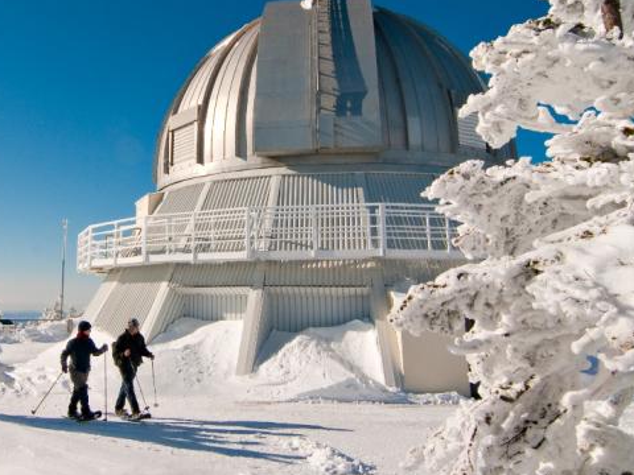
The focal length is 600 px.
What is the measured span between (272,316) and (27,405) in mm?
6029

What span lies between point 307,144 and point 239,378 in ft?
23.8

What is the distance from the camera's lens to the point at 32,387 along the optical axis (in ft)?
40.9

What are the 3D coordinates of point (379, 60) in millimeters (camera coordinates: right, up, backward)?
(1905, 5672, -19145)

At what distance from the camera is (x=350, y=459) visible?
7.72m

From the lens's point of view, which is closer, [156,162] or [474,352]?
[474,352]

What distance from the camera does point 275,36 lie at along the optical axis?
18.8m

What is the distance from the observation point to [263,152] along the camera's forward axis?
57.9 feet

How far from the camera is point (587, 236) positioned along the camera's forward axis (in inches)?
129

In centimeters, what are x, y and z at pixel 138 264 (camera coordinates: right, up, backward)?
(-489, -75, -1586)

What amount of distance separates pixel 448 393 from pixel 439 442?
34.2ft

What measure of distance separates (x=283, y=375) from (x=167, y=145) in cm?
1029

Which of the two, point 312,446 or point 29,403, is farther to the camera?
point 29,403

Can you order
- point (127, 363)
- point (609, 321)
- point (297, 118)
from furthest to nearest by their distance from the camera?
point (297, 118) > point (127, 363) > point (609, 321)

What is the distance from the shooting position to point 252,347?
13985 mm

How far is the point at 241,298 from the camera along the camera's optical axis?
1523 centimetres

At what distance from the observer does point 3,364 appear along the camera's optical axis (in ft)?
11.8

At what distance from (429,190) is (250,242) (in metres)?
10.8

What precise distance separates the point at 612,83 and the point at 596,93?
0.59 feet

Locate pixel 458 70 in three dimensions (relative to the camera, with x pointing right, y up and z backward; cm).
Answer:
(458, 563, -2064)

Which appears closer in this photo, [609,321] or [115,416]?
[609,321]

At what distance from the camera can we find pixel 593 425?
11.2ft

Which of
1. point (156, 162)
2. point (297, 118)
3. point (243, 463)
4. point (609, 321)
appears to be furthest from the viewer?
point (156, 162)
